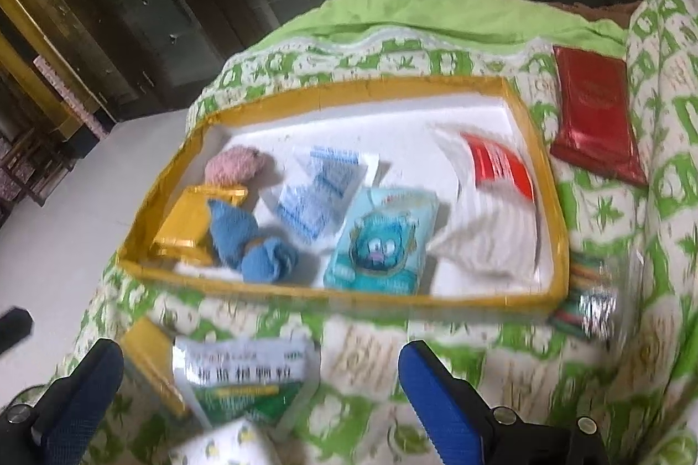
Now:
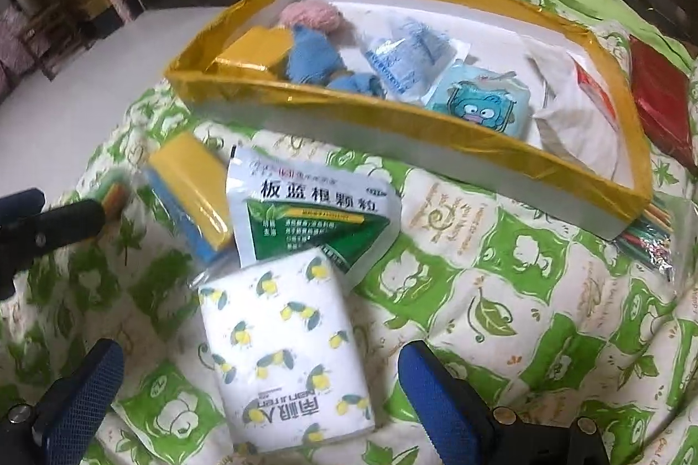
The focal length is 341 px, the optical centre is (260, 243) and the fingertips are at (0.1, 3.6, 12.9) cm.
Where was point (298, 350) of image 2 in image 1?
out of view
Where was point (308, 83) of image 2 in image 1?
[227, 260]
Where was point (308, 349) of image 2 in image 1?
out of view
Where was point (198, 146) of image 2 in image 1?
[154, 330]
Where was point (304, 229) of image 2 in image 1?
[233, 403]
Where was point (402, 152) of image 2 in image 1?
[315, 309]
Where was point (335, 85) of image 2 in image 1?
[248, 261]
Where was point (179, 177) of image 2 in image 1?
[144, 360]
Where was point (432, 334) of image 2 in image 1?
[357, 462]
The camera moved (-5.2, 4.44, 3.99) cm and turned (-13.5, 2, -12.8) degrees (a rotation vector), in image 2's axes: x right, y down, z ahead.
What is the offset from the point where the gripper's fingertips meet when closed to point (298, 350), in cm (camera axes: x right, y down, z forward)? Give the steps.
Same point in image 1: out of view, so can't triangulate
Depth by eye ≈ 11.8 cm
Right of the camera ≈ 1.3 cm
Down from the camera ≈ 3.9 cm
Offset = (right, down, depth) - fingertips = (1.3, 3.9, 11.8) - (0.1, 3.6, 12.9) = (1.2, 0.3, -1.1) cm
Would closing now pinch that exact spot? yes
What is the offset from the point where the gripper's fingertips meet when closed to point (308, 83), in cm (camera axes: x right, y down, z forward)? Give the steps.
Same point in image 1: (227, 260)
Lens distortion: large, but it mostly cancels out here
Without the rotation = (227, 260) rotated by (13.5, -2, 12.8) degrees = (220, 170)
Parallax in x = 220 - 308 = -88 px
Pixels from centre = 220 - 260 = -40 px
Depth = (focal length · move right - pixels from centre · move ahead) / parallax = (341 · (-5.2) - (-40) · 3.99) / (-88) = (-1773.2 - (-159.6)) / (-88) = -1613.6 / (-88) = 18.3 cm
Right of the camera ≈ 2.8 cm
Down from the camera ≈ -9.5 cm
Offset = (right, down, depth) - fingertips = (2.8, -9.5, 18.3) - (0.1, 3.6, 12.9) = (2.7, -13.1, 5.4) cm
Would closing now pinch that exact spot? no
